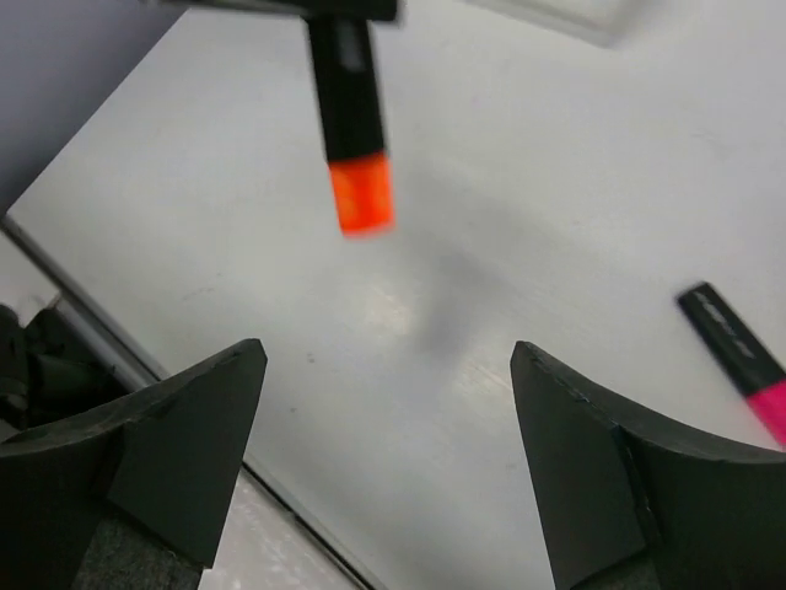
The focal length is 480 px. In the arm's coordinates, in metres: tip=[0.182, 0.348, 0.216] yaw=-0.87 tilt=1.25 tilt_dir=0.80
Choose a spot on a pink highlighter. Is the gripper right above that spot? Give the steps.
Pink highlighter: pixel (757, 375)
Where the gripper would land: (476, 421)
Offset right in the picture: about 0.168 m
Offset up in the picture: about 0.021 m
Picture right, in the arm's axes = (cos(yaw), sin(yaw)) = (cos(-0.87), sin(-0.87)) = (0.645, -0.764)
Picture up, in the arm's axes = (-sin(yaw), cos(yaw)) = (0.764, 0.645)
Move = offset right * picture right + offset up * picture up = 0.168 * (0.645, -0.764) + 0.021 * (0.764, 0.645) = (0.124, -0.115) m
Goal = tip + move = (0.182, 0.348) + (0.124, -0.115) = (0.306, 0.233) m
Length of the move = sqrt(0.124^2 + (-0.115)^2) = 0.169 m
Lined up (within 0.02 m)? 0.169 >= 0.02, so no
